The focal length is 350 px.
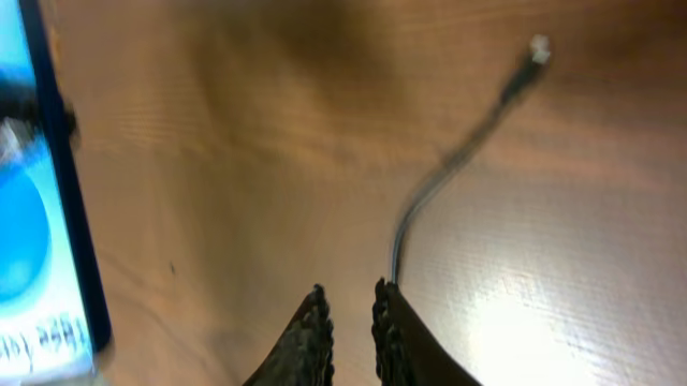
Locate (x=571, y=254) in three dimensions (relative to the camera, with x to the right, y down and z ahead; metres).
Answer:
(0.114, 0.031, 0.170)

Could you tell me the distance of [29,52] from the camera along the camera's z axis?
12.3 centimetres

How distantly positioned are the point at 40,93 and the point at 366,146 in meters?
0.169

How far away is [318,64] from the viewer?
0.840 ft

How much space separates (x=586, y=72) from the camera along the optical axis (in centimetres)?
15.9

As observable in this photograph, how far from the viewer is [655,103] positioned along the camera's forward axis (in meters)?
0.146

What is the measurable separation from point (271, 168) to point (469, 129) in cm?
17.0

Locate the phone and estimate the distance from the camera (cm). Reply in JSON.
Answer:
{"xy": [31, 214], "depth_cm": 12.4}

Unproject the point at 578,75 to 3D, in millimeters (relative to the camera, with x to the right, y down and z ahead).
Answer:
(111, -54, 161)

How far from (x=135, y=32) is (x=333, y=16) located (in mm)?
321

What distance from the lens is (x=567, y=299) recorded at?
0.173 metres

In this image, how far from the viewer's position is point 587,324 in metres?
0.169

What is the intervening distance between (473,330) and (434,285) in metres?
0.033

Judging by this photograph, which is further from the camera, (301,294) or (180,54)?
(180,54)

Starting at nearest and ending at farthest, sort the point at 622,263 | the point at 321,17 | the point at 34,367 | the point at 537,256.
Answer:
the point at 34,367 → the point at 622,263 → the point at 537,256 → the point at 321,17

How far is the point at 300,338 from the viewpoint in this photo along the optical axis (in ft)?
0.225

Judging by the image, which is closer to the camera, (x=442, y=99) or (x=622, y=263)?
(x=622, y=263)

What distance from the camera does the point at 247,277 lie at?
13.29 inches
